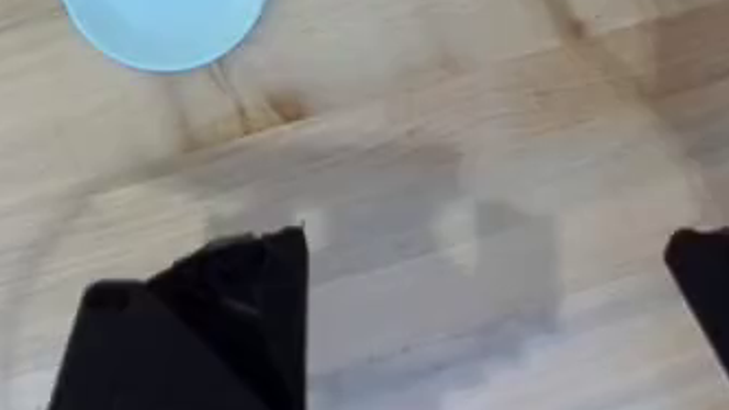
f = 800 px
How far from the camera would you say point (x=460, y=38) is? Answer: About 0.455m from the camera.
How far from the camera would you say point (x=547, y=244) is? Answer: About 0.459m from the camera.
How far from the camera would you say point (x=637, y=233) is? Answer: About 0.466m from the camera.
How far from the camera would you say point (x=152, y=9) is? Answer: About 0.430m from the camera.
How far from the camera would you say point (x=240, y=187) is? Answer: About 0.438m from the camera.
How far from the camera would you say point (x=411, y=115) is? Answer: About 0.451m from the camera.
